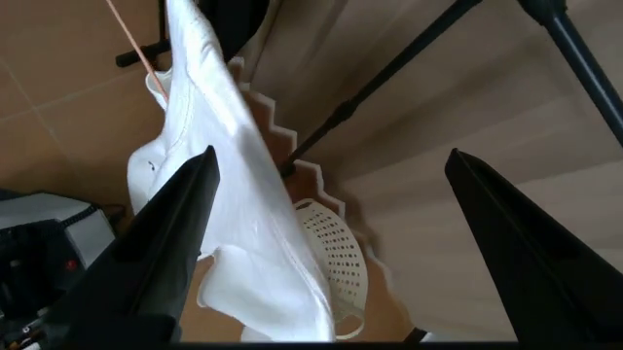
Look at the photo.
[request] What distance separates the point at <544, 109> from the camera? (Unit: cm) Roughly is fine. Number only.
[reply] 59
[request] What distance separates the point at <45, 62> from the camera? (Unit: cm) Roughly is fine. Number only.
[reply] 115
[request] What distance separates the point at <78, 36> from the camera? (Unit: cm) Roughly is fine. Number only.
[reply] 122
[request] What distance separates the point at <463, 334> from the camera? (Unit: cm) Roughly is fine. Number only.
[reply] 120
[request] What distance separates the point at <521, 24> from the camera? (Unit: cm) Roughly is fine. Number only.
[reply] 55
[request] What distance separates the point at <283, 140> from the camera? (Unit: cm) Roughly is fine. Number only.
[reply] 144
